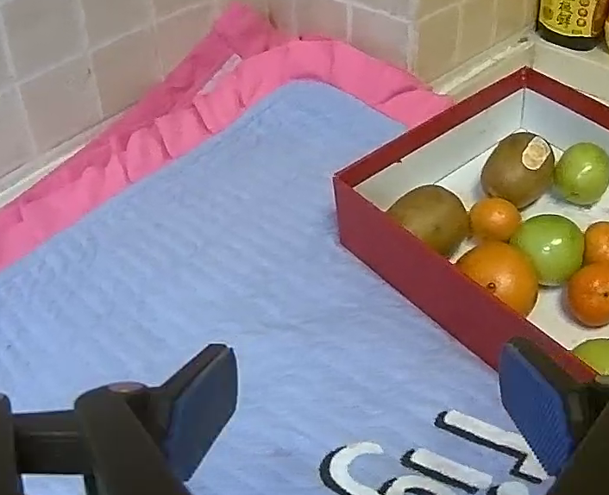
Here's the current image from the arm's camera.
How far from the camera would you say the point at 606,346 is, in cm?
around 35 centimeters

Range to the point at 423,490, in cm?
around 33 centimeters

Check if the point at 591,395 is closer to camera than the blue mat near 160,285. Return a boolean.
true

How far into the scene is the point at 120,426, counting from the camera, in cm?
around 9 centimeters

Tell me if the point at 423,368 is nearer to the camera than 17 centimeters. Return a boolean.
false

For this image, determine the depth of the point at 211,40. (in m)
around 0.62 meters

